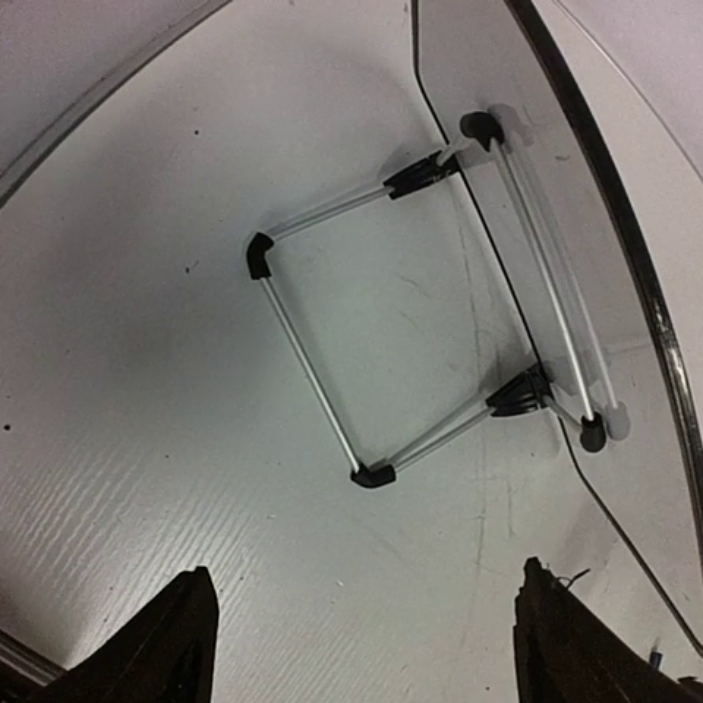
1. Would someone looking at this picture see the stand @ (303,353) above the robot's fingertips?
Yes.
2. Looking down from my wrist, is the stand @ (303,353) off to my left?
yes
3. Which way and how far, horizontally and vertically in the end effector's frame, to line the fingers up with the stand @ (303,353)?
Left by 0.04 m, down by 0.04 m.
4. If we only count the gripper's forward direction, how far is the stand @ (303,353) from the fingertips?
Approximately 0.19 m.
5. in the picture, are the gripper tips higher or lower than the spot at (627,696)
Higher.
